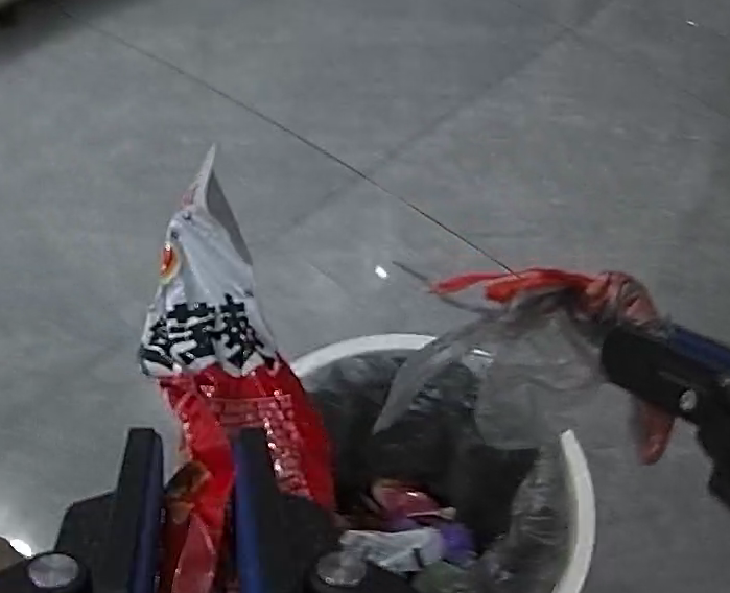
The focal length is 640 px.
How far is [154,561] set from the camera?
82 millimetres

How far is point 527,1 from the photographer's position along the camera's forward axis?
4.855 ft

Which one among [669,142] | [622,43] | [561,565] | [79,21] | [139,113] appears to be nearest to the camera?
[561,565]

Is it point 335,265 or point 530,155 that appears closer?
point 335,265

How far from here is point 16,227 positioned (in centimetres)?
83.2

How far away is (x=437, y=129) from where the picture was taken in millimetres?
1060

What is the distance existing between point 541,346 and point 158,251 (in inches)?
28.34

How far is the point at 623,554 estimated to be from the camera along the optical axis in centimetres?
61.6

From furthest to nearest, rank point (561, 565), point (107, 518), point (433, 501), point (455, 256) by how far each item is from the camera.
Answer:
point (455, 256) > point (433, 501) > point (561, 565) > point (107, 518)

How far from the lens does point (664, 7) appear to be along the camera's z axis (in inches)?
63.21

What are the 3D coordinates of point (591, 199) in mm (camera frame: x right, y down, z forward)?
(371, -148, 981)

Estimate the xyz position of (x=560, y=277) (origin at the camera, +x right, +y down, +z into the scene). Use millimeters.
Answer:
(59, -5, 187)

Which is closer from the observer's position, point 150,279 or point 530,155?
point 150,279

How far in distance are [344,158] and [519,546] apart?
0.727 meters

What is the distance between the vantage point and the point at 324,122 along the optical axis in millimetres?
1047

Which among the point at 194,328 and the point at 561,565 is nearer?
the point at 194,328

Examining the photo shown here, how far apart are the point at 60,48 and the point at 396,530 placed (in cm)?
120.0

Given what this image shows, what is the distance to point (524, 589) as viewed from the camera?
35.3cm

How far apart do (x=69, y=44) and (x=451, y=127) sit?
0.818 m

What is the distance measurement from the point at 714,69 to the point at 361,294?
121.9 centimetres

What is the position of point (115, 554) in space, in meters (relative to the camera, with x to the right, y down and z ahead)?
(-0.033, 0.036, 0.078)

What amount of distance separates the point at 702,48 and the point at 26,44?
1.682m

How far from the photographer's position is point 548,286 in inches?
7.32
